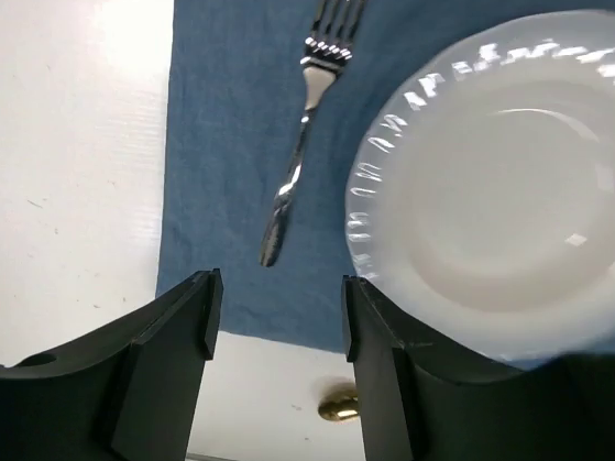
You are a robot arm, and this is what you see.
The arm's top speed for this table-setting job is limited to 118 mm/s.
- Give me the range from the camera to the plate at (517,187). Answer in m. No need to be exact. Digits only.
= 0.27
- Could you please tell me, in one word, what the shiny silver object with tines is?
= Fork
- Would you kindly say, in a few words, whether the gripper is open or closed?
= It is open.
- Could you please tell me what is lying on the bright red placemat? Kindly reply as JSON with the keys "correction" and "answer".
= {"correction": "The placemat is blue, not bright red.", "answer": "A piece of silver cutlery and a round white dish are on it."}
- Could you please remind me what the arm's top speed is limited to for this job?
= The arm's top speed is limited to 118 mm/s.
